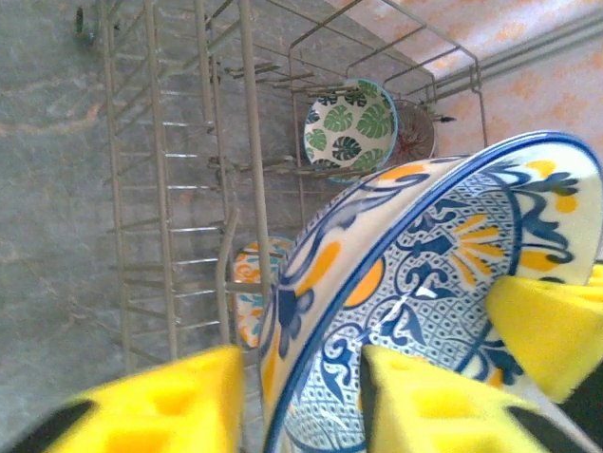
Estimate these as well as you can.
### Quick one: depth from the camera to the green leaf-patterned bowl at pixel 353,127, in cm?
48.7 centimetres.

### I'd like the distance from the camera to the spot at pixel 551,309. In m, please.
0.121 metres.

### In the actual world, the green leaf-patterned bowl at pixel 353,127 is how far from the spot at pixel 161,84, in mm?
237 millimetres.

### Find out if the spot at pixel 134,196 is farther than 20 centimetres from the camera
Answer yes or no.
Yes.

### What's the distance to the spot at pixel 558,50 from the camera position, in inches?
26.9 inches.

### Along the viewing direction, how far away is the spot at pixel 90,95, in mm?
337 millimetres.

